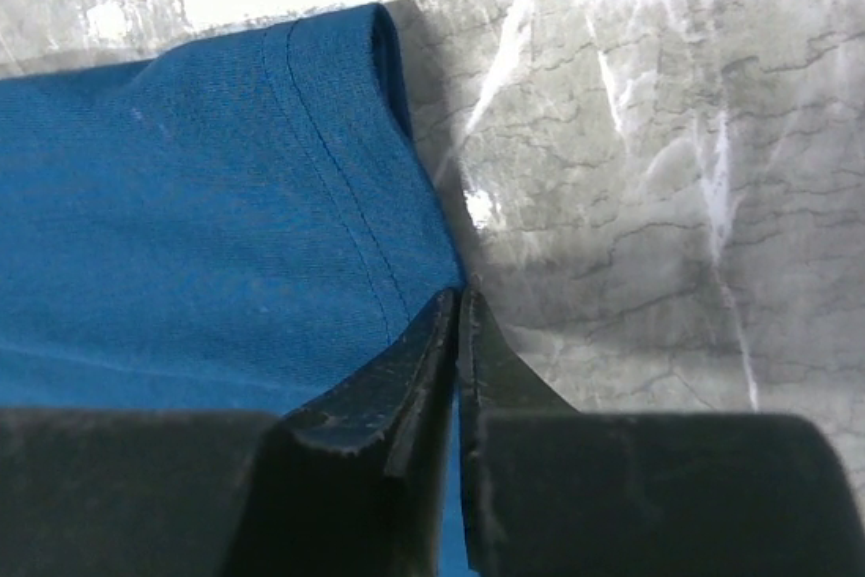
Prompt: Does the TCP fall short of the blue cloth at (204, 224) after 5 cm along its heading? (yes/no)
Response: No.

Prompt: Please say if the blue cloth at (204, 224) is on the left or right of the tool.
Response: Left.

